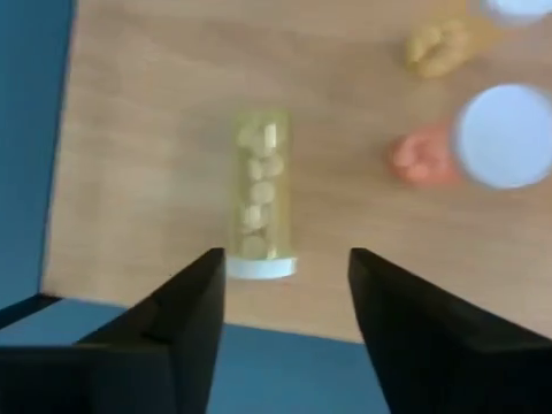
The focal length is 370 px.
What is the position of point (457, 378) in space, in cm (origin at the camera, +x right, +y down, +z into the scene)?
(3.0, 2.8, 6.2)

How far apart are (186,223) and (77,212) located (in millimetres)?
48

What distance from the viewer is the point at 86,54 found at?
0.510 ft

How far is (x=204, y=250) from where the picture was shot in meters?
0.159

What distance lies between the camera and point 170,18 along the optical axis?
0.507 feet

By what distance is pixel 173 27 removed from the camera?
0.155m

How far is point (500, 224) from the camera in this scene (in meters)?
0.158

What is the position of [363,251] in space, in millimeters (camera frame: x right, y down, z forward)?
(24, 12, 104)

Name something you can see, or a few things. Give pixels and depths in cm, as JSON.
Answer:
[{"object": "yellow-pill bottle", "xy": [261, 196], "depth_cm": 15.8}]

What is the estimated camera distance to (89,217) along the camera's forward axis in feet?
0.521

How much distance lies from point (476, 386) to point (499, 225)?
0.120 m

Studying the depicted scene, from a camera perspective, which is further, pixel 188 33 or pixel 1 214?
pixel 1 214

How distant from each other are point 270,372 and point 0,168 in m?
0.186

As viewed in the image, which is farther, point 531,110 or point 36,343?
point 36,343

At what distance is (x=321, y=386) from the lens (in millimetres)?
202

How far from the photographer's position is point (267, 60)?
0.510 ft

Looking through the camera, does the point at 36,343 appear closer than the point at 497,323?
No

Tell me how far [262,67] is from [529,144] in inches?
3.98
